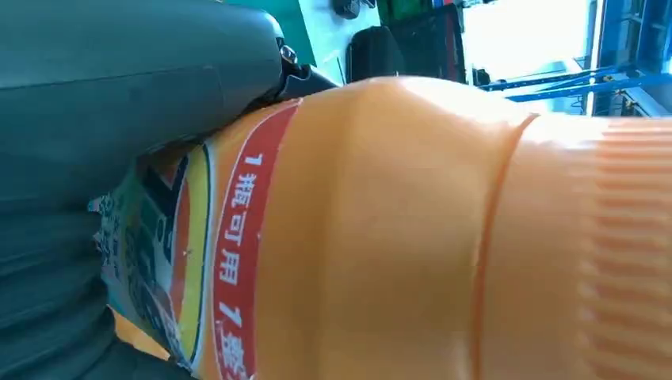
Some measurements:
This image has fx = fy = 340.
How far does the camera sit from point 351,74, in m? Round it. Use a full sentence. The distance between the lens and point 351,74 is 0.83 m.
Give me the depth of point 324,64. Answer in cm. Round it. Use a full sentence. Point 324,64 appears at a camera distance of 71 cm.
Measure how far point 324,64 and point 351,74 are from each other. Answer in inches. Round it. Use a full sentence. Measured in 3D, the distance from point 324,64 to point 351,74 is 6 in.
